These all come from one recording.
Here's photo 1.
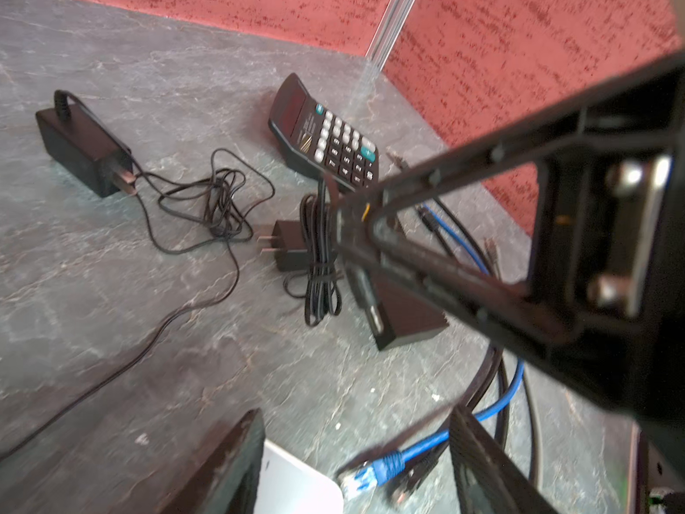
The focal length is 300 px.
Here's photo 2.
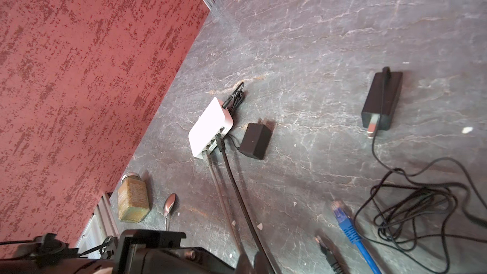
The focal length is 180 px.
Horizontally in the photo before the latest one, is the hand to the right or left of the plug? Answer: right
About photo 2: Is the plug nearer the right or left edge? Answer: right
